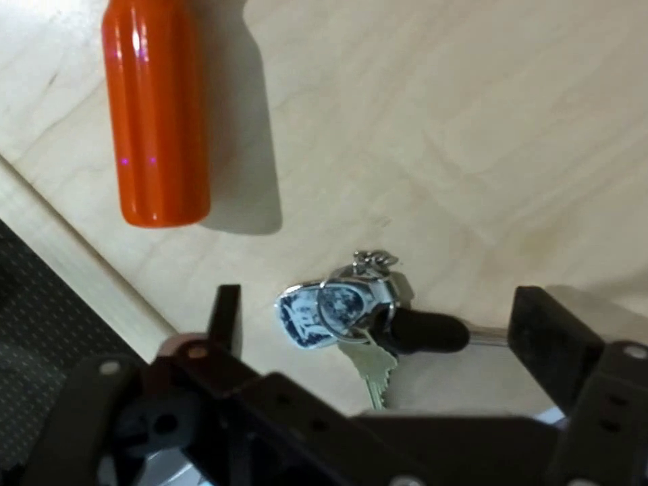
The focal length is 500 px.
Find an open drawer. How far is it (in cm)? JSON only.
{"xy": [496, 169], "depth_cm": 16.3}
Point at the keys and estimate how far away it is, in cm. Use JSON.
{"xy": [351, 311], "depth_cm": 17.8}
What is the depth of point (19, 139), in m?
0.181
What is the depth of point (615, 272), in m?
0.169
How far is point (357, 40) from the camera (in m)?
0.156
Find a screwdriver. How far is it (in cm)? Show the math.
Position in the image: (158, 121)
Edges: (110, 116), (206, 107)
Size in pixels = sqrt((206 - 110)**2 + (116 - 107)**2) = 96 px
True size ~ 2.8 cm
Distance from the camera = focal length * true size / size in pixels = 500 * 2.8 / 96 = 14.6 cm
